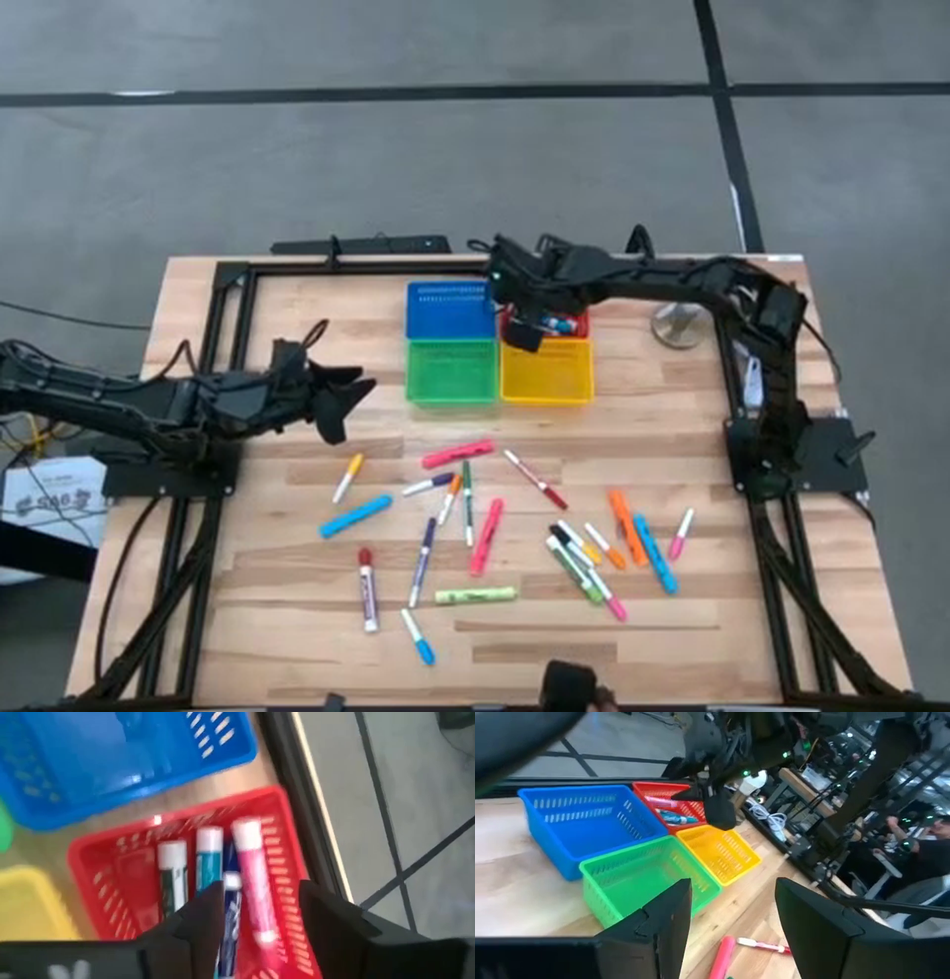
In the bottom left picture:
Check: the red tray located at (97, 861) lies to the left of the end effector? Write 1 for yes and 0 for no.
1

